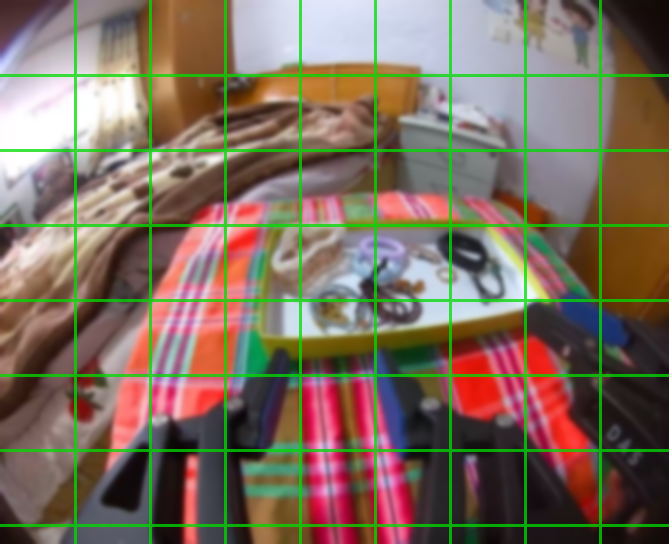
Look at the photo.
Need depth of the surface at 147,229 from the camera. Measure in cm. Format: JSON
{"value_cm": 36.4}
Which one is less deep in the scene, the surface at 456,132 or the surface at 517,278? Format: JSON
{"value": "surface at 517,278"}
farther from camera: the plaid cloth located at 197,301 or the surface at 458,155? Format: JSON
{"value": "surface at 458,155"}
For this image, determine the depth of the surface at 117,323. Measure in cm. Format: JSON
{"value_cm": 33.1}
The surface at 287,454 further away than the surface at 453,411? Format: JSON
{"value": true}
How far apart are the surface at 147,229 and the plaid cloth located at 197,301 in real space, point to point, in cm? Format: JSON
{"value_cm": 25.3}
